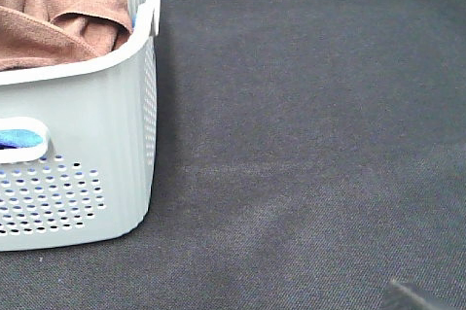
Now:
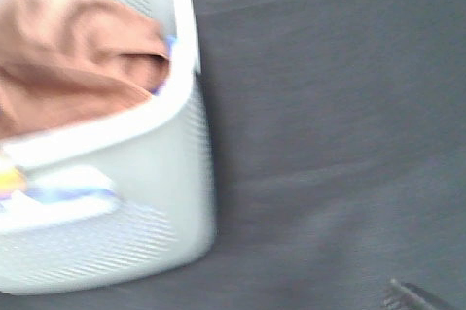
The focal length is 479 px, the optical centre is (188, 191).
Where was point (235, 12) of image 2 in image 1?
[206, 3]
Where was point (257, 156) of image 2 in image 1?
[206, 142]
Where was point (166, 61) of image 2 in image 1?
[127, 32]
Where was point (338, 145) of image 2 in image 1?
[289, 140]
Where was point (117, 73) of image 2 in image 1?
[70, 31]
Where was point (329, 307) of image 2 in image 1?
[258, 297]
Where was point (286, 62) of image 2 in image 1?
[249, 56]
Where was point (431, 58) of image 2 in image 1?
[390, 72]
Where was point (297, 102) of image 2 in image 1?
[254, 95]
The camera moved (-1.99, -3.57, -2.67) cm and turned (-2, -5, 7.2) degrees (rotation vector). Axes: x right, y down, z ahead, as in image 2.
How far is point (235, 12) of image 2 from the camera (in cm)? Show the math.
Match in image 1: (206, 3)
Lens distortion: small
Corrected for the turn = (206, 3) rotated by (2, 5, -7.2) degrees = (223, -21)
Disparity in y = -21 − 12 = -33 px
Pixels from centre = -21 − 191 = -212 px
Depth = (focal length × move down − pixels from centre × move ahead) ÷ disparity = (479 × (-3.57) − (-212) × (-2.67)) ÷ (-33) = (-1710.03 − 566.04) ÷ (-33) = -2276.07 ÷ (-33) = 69.0 cm
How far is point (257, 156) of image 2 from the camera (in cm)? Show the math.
Match in image 1: (206, 142)
Lens distortion: small
Corrected for the turn = (206, 142) rotated by (2, 5, -7.2) degrees = (241, 120)
Disparity in y = 120 − 156 = -36 px
Pixels from centre = 120 − 191 = -71 px
Depth = (focal length × move down − pixels from centre × move ahead) ÷ disparity = (479 × (-3.57) − (-71) × (-2.67)) ÷ (-36) = (-1710.03 − 189.57) ÷ (-36) = -1899.6 ÷ (-36) = 52.8 cm
